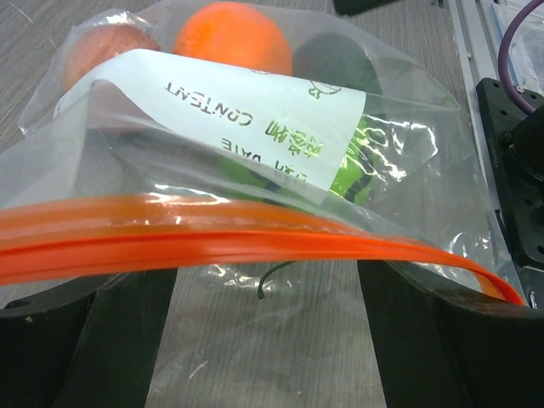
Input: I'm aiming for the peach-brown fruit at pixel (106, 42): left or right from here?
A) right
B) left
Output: B) left
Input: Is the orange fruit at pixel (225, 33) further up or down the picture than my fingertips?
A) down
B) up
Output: B) up
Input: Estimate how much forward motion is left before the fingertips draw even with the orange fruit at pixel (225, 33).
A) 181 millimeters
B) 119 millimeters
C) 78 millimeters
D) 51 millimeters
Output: B) 119 millimeters
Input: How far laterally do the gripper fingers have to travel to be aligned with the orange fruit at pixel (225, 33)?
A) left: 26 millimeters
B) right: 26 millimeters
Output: A) left: 26 millimeters
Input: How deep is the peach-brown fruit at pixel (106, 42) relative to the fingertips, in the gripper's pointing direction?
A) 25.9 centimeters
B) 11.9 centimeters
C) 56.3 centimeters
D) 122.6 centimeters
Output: B) 11.9 centimeters
